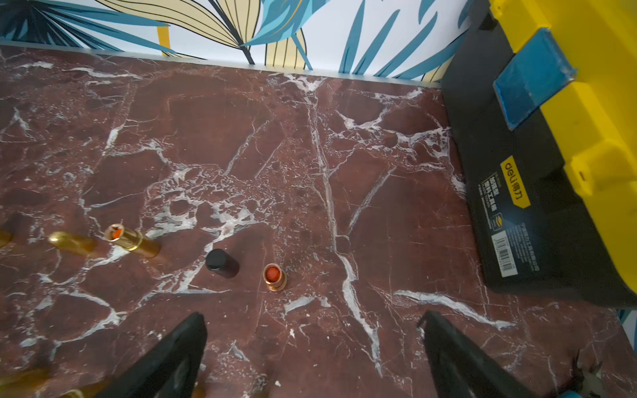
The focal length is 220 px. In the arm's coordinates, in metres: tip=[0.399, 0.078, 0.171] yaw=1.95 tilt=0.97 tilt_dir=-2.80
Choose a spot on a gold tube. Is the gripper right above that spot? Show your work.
Gold tube: pixel (120, 235)
Going straight down, the gripper lands at: (304, 327)
Error right in the image ≈ -0.173 m
Error up in the image ≈ 0.067 m
Image right, in the arm's axes = (cos(yaw), sin(yaw)) = (cos(1.95), sin(1.95)) = (-0.370, 0.929)
Image up, in the arm's axes = (-sin(yaw), cos(yaw)) = (-0.929, -0.370)
Move = error right * image right + error up * image up = -0.173 * (-0.370, 0.929) + 0.067 * (-0.929, -0.370) = (0.002, -0.186) m
New position = tip + move = (0.399, 0.078) + (0.002, -0.186) = (0.401, -0.108) m
Length of the move = sqrt(0.002^2 + (-0.186)^2) = 0.186 m
Lined up (within 0.02 m)? 0.186 >= 0.02, so no
